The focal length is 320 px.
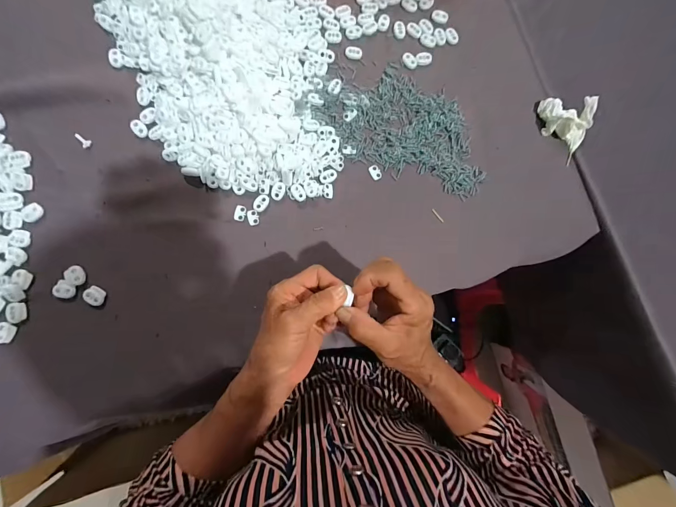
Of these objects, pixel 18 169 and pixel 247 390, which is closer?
pixel 247 390

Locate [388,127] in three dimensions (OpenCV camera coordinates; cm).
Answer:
(6.6, -16.2, 41.1)

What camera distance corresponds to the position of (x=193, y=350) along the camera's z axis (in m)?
0.369

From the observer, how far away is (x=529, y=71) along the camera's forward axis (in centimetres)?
43.4

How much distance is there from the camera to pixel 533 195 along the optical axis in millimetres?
433

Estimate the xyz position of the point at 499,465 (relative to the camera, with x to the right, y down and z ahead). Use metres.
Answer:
(0.161, 0.212, 0.317)

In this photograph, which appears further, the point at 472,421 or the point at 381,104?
the point at 381,104

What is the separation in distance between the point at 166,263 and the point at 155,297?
0.133 feet

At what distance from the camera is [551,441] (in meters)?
0.760

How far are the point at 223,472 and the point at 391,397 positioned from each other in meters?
0.207

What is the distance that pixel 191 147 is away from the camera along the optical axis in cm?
36.9

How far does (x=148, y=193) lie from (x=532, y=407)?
3.142ft

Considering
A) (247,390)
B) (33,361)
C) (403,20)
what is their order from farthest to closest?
(403,20) > (33,361) > (247,390)

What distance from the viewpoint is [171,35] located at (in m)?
0.368

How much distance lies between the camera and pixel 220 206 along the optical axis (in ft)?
1.261

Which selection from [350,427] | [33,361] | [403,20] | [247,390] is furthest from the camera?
[403,20]

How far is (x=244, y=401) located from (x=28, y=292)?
0.293m

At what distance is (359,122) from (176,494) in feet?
1.410

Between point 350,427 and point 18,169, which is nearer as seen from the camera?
point 350,427

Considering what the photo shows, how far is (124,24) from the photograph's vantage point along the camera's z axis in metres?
0.379

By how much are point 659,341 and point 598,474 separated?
38.3cm

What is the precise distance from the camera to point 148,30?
0.373m

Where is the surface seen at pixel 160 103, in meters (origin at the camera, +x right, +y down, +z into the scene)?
(-0.211, -0.179, 0.380)
